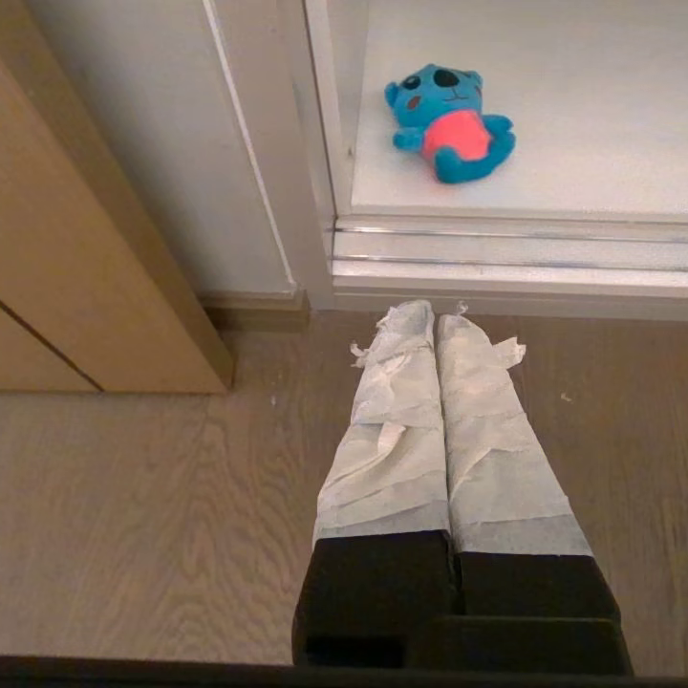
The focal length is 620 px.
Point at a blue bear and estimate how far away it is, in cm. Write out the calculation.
Location: (464, 139)
Endpoints: (413, 74), (482, 177)
Apparent size = sqrt((482 - 413)^2 + (177 - 74)^2) = 124 px
Real size ≈ 15.1 cm
Distance from the camera = focal length * real size / apparent size = 620 * 15.1 / 124 = 75.5 cm
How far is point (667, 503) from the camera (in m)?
0.669
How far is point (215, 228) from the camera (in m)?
0.618
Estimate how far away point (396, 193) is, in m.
0.761
